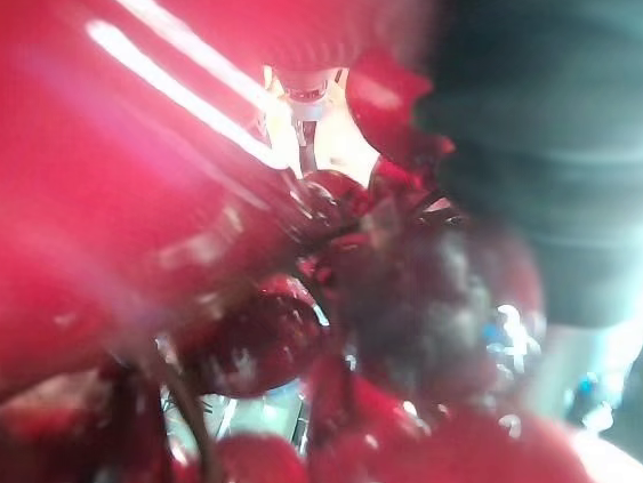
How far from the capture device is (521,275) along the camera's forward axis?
67mm

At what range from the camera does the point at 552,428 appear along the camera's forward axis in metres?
0.06

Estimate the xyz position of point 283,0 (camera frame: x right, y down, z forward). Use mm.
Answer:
(-7, -46, 73)

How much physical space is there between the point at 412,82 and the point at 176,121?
0.165 feet

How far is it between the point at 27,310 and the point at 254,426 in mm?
55

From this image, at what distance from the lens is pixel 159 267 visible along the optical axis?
0.269ft

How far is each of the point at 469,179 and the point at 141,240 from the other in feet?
0.23

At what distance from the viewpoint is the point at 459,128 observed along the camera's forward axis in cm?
6.7

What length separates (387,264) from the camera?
79 mm

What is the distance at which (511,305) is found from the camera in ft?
0.22

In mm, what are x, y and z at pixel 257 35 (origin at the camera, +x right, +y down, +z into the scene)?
(-13, -41, 76)

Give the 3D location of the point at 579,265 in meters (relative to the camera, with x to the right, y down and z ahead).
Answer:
(0.045, 0.004, 0.060)

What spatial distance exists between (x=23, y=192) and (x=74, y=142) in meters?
0.01

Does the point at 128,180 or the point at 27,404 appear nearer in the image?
the point at 27,404

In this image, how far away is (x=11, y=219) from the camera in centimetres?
7.0

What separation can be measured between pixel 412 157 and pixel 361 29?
0.106 ft

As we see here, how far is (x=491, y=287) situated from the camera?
69 millimetres

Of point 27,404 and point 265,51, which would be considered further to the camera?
point 265,51

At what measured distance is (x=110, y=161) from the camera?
0.08 m

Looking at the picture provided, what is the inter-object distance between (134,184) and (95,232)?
13 mm
